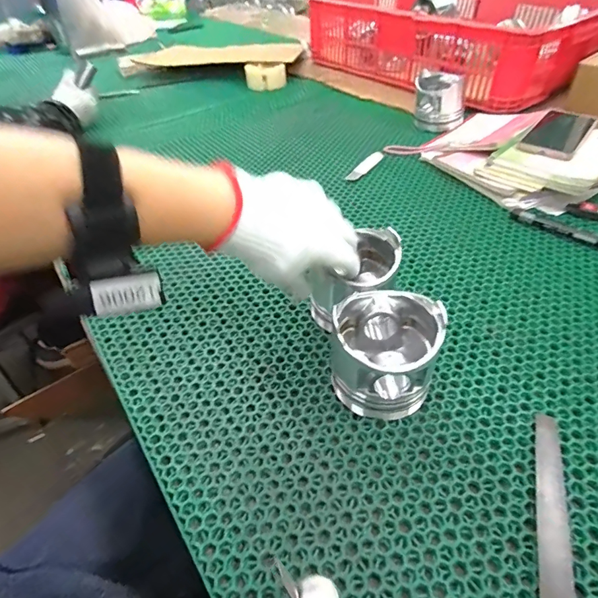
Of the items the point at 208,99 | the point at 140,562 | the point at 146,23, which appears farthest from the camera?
the point at 146,23

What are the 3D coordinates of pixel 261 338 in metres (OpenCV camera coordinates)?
(-0.040, 0.042, 0.443)

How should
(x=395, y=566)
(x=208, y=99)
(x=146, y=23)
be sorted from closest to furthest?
(x=395, y=566) < (x=208, y=99) < (x=146, y=23)

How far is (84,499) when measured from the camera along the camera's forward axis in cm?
50.0

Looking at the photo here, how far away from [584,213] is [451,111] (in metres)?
0.322

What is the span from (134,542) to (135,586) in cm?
4.8

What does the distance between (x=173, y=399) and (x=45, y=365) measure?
1.052 m

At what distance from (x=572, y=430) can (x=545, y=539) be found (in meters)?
0.106

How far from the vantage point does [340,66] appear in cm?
104.6

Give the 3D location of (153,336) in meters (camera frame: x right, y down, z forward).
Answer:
(-0.159, 0.042, 0.454)

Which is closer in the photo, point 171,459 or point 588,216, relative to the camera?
point 171,459

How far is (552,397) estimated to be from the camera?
1.228ft

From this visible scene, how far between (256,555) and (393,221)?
44.0 cm

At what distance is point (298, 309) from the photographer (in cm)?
46.9

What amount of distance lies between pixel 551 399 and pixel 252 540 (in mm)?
284

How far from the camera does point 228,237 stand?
0.280 metres

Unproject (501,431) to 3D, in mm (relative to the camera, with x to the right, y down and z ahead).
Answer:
(172, 113, 353)

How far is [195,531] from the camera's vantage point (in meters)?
0.310

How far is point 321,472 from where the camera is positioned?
0.337 meters

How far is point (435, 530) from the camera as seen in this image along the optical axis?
30.2cm

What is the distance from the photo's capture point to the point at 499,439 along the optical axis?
1.144 ft

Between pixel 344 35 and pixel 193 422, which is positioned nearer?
pixel 193 422

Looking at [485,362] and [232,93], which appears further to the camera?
[232,93]
